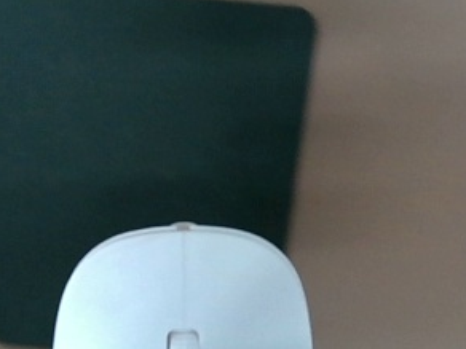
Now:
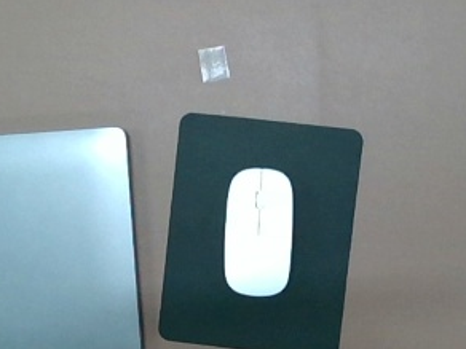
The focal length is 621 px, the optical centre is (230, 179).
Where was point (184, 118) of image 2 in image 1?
out of view
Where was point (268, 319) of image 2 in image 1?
hidden
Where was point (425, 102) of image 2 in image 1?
out of view
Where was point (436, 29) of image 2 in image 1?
out of view
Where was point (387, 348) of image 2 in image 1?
out of view
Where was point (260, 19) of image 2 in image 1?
out of view
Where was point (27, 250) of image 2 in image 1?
out of view
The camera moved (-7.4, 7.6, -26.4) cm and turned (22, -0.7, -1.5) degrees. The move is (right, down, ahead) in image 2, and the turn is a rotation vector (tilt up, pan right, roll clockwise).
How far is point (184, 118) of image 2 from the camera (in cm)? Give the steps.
Same point in image 1: out of view, so can't triangulate
Depth by eye ≈ 55.6 cm
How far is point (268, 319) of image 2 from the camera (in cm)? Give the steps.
Same point in image 1: hidden, so can't triangulate
Depth by eye ≈ 55.7 cm
